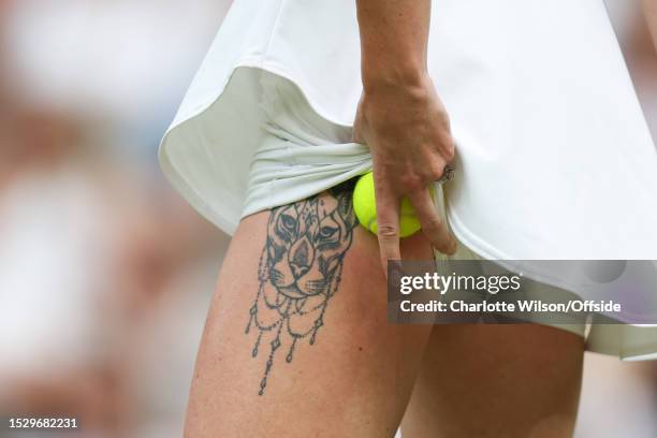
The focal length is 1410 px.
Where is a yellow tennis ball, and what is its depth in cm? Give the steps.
Pixel: (370, 207)
Opposite edges: (353, 193), (421, 227)
Size in the image = sqrt((421 - 353)**2 + (227 - 193)**2) = 76 px
Real size ~ 6.6 cm
Depth = focal length * real size / size in the image = 1410 * 6.6 / 76 = 122.4 cm
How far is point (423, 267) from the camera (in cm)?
126.0
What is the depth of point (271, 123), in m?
1.317
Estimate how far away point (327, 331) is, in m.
1.218
